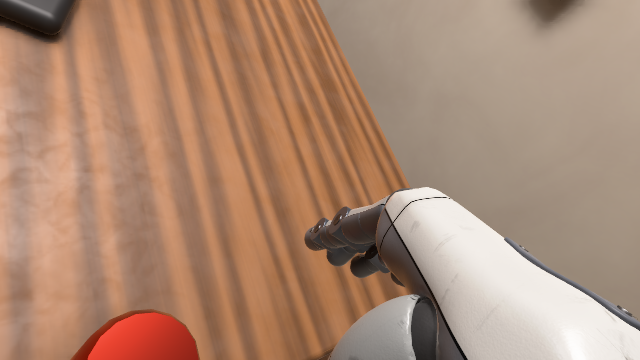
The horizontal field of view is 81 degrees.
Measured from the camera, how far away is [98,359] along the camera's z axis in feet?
0.765

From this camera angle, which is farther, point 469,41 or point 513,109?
point 469,41

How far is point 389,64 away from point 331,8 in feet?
1.472

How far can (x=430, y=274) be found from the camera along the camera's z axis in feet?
0.322

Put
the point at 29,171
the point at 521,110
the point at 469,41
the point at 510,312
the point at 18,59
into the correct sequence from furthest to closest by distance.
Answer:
the point at 469,41 > the point at 521,110 > the point at 18,59 > the point at 29,171 > the point at 510,312

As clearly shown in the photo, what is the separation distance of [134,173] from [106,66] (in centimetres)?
15.8

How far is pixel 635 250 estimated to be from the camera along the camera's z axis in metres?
0.976

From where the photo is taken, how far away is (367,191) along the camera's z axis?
2.238ft

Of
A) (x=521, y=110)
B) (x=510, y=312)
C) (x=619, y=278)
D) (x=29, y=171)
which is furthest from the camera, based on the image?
(x=521, y=110)

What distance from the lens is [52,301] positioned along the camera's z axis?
0.332 m

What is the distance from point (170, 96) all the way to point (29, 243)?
256 mm

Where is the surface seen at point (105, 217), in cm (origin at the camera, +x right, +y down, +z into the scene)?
(-22.3, 3.9, 39.3)

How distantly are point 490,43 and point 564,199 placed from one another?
0.535 meters

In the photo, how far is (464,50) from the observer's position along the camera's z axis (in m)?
1.280

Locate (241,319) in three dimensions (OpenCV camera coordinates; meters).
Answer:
(-0.088, 0.157, 0.426)

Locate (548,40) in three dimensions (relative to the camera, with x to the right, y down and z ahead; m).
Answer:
(0.663, -0.405, 1.097)

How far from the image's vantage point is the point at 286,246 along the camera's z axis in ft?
1.684

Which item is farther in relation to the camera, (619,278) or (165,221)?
(619,278)

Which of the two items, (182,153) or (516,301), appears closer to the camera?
(516,301)

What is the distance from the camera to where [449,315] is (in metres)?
0.084

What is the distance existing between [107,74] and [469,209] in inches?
45.34

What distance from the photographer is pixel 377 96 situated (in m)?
1.556

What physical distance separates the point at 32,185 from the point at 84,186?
43mm
